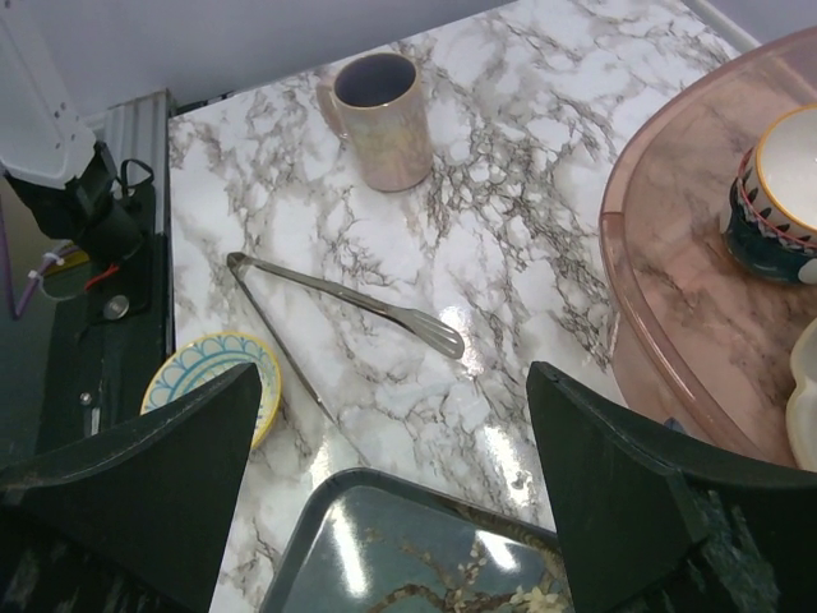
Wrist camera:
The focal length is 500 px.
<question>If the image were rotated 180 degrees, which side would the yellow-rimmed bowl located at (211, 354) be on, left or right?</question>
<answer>Right</answer>
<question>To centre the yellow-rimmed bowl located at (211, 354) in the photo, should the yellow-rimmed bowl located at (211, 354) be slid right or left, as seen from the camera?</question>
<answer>Right</answer>
